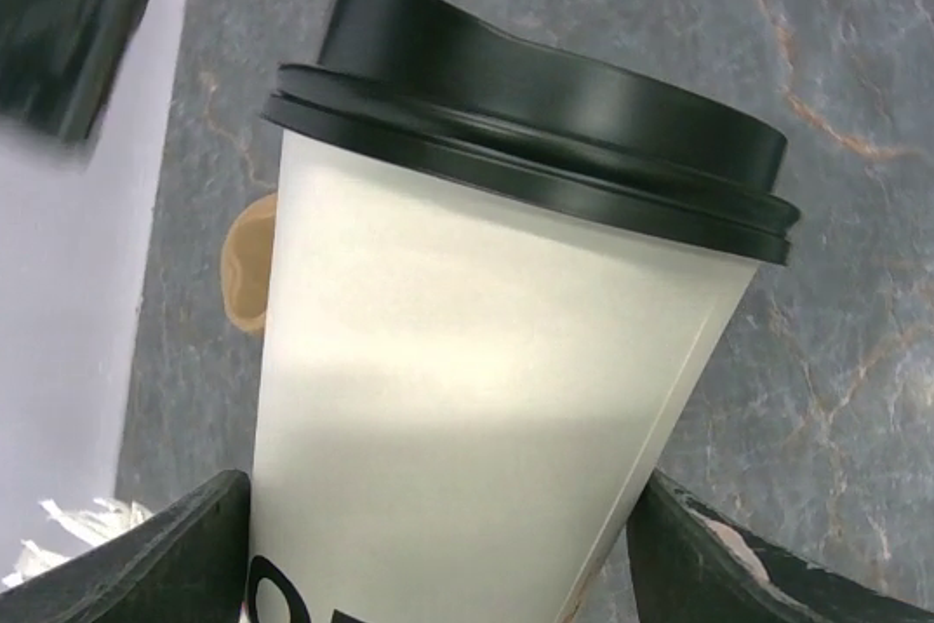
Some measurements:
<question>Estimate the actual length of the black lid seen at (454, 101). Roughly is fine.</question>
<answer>3 inches.</answer>
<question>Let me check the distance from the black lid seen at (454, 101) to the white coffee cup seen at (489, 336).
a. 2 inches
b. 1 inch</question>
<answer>b. 1 inch</answer>
